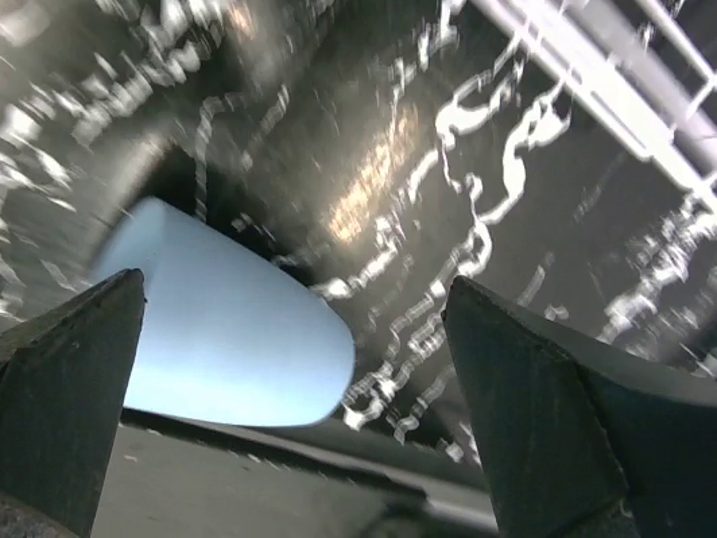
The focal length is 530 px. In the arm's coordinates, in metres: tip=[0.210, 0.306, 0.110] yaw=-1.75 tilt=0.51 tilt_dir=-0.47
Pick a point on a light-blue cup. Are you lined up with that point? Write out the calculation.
Light-blue cup: at (241, 348)
Going straight down, the gripper lands at: (258, 184)
Error right in the picture ~ -0.014 m
Error up in the picture ~ -0.041 m
Picture right, in the arm's axes = (cos(yaw), sin(yaw)) = (cos(-1.75), sin(-1.75)) = (-0.178, -0.984)
Picture up, in the arm's axes = (-sin(yaw), cos(yaw)) = (0.984, -0.178)
Move = error right * picture right + error up * picture up = -0.014 * (-0.178, -0.984) + (-0.041) * (0.984, -0.178) = (-0.038, 0.021) m
New position = tip + move = (0.210, 0.306) + (-0.038, 0.021) = (0.172, 0.327) m
Distance to move = sqrt((-0.038)**2 + 0.021**2) = 0.043 m
Lined up (within 0.02 m)? 0.043 >= 0.02, so no
